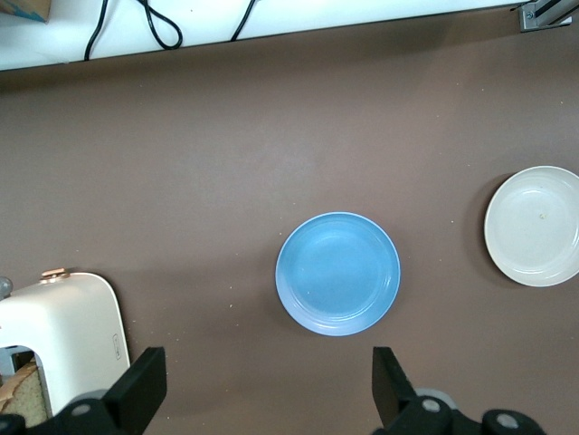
Input: Relative to my gripper, is the white toaster on the left or the right? Reply in plain English.
Output: I'm going with left.
Input: For alignment with the blue plate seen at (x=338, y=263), would you move the gripper left or right? Reply in plain English.
Output: Pretty sure it's right.
